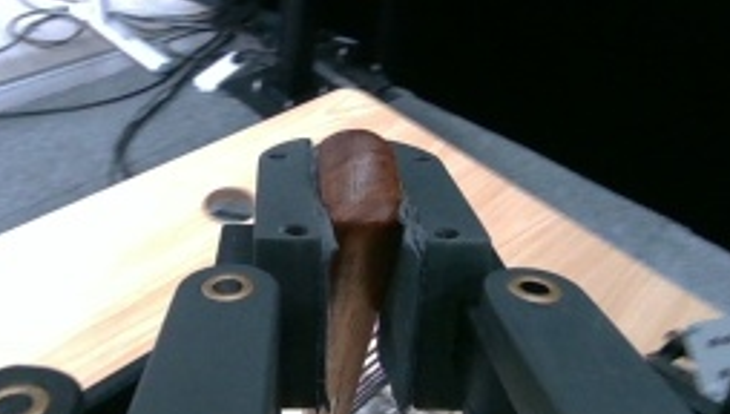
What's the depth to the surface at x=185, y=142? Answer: 1.68 m
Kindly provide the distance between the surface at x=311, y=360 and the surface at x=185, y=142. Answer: 1.68 m
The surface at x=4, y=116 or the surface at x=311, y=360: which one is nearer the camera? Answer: the surface at x=311, y=360
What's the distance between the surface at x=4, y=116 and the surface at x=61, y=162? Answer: 0.28 m
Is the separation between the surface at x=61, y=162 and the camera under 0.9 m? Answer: no
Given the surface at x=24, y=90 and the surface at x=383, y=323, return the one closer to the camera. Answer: the surface at x=383, y=323
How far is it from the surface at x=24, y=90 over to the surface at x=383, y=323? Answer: 1.96 m
